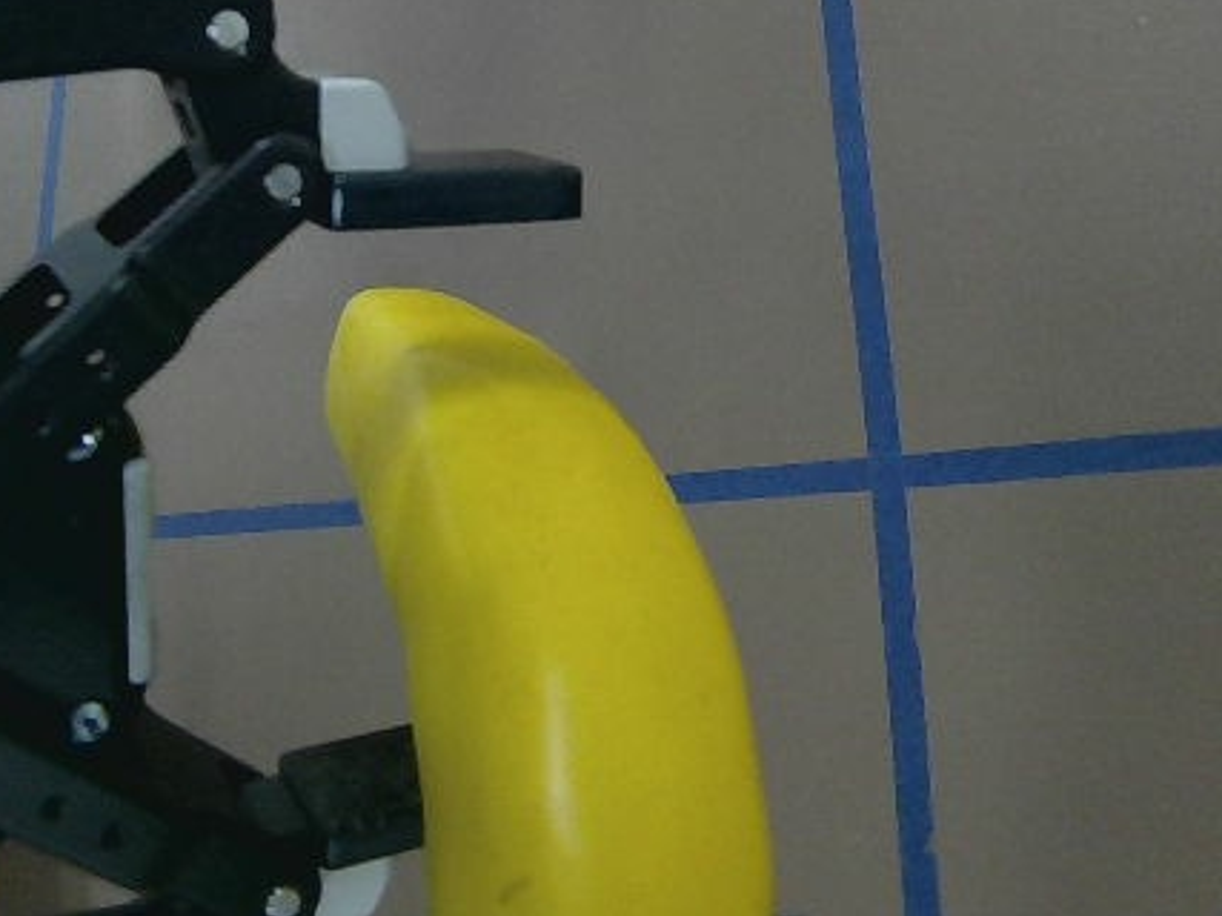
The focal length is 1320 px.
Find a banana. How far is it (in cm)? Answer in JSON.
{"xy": [576, 688], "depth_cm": 12.8}
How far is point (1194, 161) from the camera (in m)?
0.369
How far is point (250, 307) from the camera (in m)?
0.558
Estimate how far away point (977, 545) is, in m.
0.376
